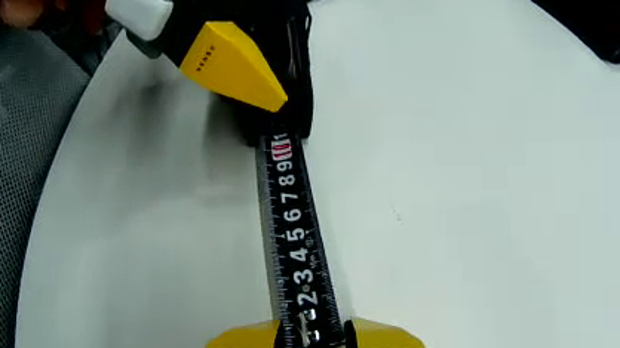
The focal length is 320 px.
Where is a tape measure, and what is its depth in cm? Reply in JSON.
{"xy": [298, 273], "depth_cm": 12.5}
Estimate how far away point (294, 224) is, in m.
0.139
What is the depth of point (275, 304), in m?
0.131
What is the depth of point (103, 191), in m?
0.171
